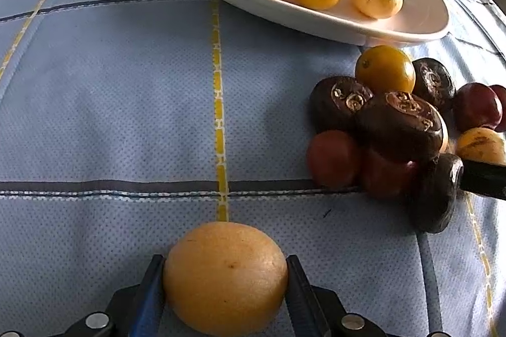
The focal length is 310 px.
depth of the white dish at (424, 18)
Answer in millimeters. 202 millimeters
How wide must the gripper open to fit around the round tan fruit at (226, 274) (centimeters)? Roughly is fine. 4 centimeters
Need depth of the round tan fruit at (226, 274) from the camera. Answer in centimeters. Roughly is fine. 10 centimeters
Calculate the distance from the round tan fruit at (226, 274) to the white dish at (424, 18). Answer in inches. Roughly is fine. 11 inches
